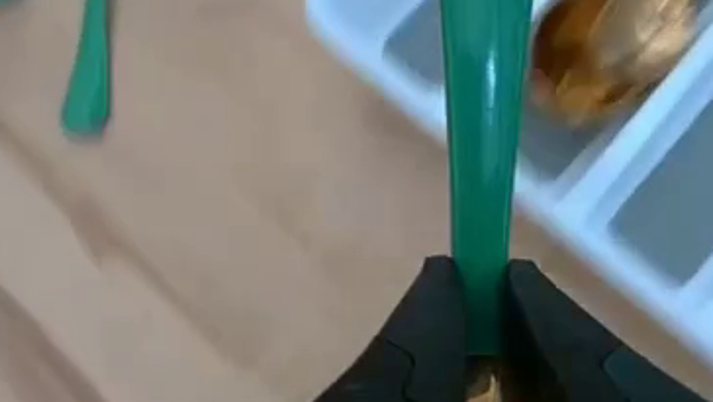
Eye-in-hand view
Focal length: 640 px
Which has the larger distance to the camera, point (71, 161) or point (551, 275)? point (71, 161)
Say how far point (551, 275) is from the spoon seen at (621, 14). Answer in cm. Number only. 10
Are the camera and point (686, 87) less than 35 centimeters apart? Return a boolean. True
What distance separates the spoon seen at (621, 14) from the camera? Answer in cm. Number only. 22
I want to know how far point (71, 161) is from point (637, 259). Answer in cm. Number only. 24
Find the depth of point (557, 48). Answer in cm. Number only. 22
